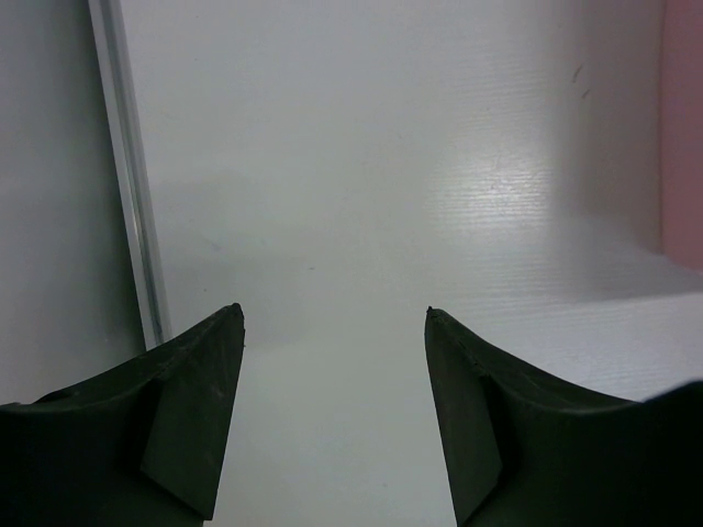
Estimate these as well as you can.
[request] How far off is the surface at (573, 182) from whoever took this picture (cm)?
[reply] Maybe 34.1 cm.
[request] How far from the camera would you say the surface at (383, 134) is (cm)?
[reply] 34.0 cm from the camera.
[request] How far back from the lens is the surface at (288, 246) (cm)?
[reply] Estimated at 35.5 cm.
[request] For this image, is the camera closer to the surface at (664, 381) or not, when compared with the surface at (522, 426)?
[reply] No.
